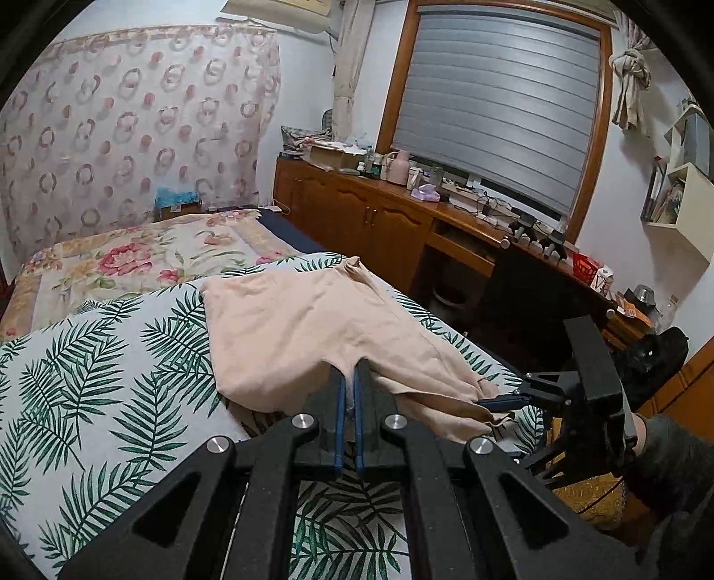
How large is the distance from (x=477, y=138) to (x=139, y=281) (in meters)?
1.871

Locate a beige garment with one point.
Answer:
[313,321]

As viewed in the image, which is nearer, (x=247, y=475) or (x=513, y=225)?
(x=247, y=475)

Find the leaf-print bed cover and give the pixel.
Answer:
(112, 357)

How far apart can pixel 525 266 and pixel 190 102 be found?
83.58 inches

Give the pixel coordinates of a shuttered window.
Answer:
(500, 103)

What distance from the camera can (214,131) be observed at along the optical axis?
1.538m

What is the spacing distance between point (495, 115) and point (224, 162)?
1883mm

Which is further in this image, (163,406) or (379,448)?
(163,406)

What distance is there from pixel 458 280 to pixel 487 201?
0.497 meters

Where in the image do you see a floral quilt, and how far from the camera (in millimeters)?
(134, 254), 862 millimeters

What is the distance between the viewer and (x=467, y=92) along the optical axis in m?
1.265

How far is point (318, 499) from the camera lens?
16.9 cm

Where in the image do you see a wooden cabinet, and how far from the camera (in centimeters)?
[379,214], 149.7 centimeters

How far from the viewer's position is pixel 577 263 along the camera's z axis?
93.2cm

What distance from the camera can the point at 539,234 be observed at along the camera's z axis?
1.144 m

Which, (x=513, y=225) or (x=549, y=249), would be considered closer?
(x=549, y=249)

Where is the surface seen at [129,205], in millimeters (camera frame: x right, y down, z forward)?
(-1526, -656, 1377)

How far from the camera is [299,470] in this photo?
0.064m

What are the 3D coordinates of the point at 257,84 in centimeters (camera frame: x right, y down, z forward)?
(-68.8, -161.3, 150.8)

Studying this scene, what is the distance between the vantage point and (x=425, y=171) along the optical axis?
5.364ft

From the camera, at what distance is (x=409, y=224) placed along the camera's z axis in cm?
137.6
